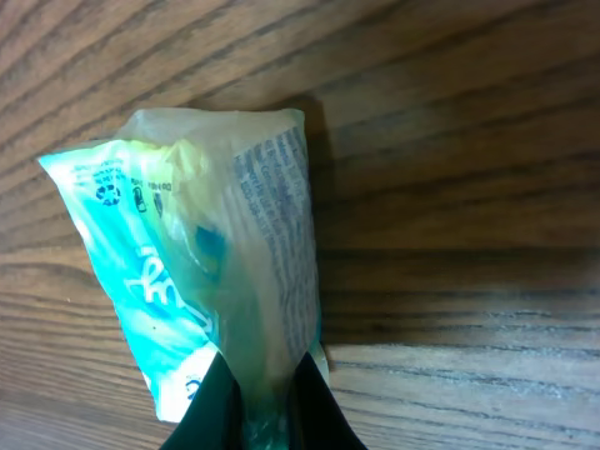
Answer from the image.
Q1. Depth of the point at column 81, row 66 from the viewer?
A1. 3.8 in

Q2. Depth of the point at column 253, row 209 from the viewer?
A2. 2.8 in

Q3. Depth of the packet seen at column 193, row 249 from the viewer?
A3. 2.7 in

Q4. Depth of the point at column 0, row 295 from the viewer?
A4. 6.1 in

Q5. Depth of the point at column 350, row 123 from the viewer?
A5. 3.1 in

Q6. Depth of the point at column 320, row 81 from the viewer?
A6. 3.1 in

